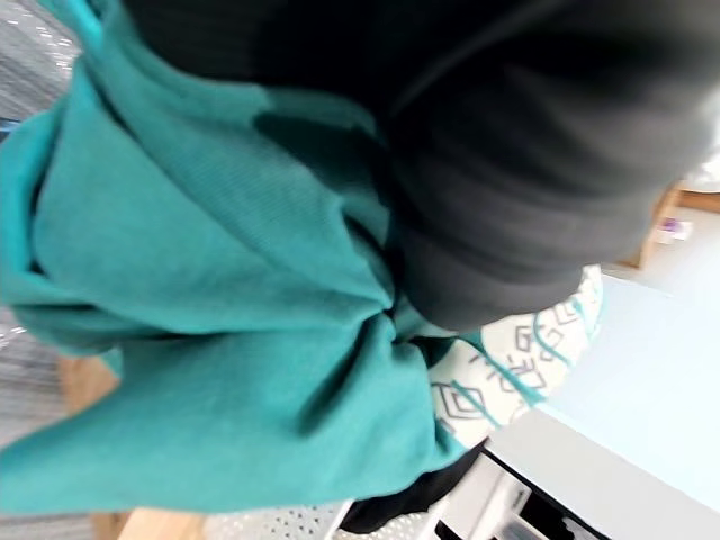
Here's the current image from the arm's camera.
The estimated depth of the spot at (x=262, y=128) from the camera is 0.067 m.
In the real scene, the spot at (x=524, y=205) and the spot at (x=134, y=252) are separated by 0.082 m, point to point.
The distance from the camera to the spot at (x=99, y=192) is 0.069 m.
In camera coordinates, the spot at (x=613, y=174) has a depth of 0.068 m.
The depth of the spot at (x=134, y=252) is 0.070 m.
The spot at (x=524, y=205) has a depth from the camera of 0.072 m.
